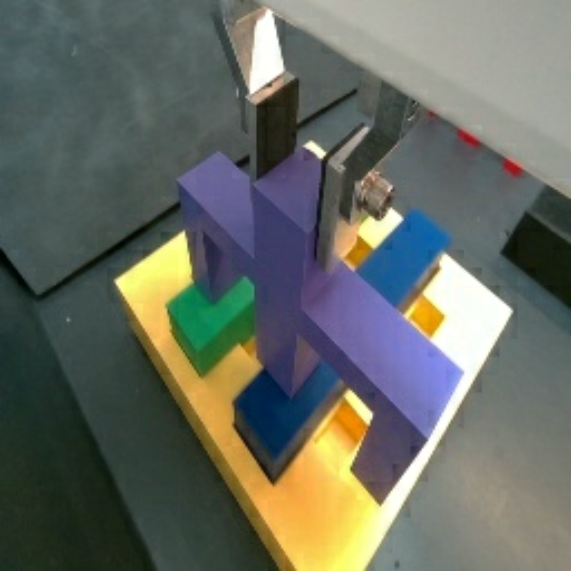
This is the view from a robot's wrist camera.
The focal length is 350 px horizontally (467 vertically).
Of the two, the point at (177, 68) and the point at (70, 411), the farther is the point at (177, 68).
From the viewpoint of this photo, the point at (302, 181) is 142 millimetres away.
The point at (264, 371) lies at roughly 215 millimetres from the camera.
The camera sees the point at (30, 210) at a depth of 314 millimetres.
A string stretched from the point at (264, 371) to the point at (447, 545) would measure 166 millimetres.
